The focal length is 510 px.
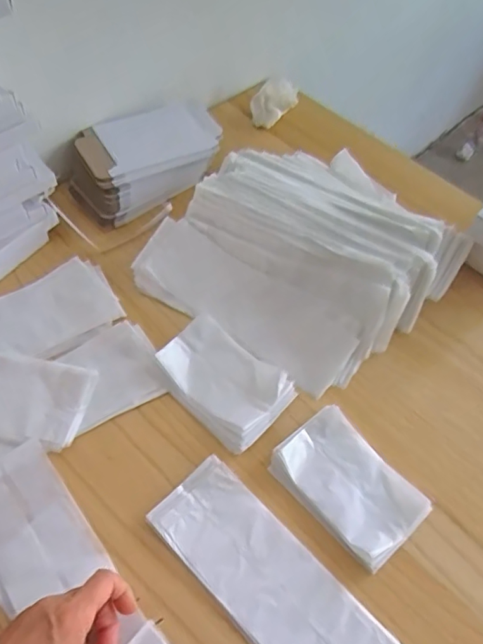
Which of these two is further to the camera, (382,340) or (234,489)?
(382,340)

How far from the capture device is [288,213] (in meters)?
0.564

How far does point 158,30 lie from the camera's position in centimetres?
63.4

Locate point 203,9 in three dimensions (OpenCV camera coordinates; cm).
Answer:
(-5.0, -41.2, 66.5)

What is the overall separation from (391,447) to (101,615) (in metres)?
0.295

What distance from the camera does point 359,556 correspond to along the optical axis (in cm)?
41.8

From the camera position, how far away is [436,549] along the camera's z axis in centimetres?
43.8

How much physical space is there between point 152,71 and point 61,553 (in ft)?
1.992

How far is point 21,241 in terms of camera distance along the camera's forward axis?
57.0 cm

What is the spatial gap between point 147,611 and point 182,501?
0.283 feet

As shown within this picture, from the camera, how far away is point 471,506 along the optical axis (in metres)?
0.467

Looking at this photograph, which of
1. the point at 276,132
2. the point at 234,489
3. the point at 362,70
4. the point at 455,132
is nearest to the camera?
the point at 234,489

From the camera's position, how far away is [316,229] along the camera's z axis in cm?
55.5

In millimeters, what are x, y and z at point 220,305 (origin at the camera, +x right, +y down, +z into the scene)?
(-24, -19, 566)

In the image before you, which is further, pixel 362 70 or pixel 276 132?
pixel 362 70

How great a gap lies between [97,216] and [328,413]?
357mm

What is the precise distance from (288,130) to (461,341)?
1.364 feet

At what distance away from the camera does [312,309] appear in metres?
0.545

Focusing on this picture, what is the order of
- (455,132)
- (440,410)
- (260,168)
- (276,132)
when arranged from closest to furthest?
(440,410), (260,168), (276,132), (455,132)

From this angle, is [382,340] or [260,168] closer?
[382,340]

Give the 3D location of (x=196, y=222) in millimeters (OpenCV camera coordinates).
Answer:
(-51, -112, 572)

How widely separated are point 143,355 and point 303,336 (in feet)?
0.557

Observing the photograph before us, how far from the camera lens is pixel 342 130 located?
756mm
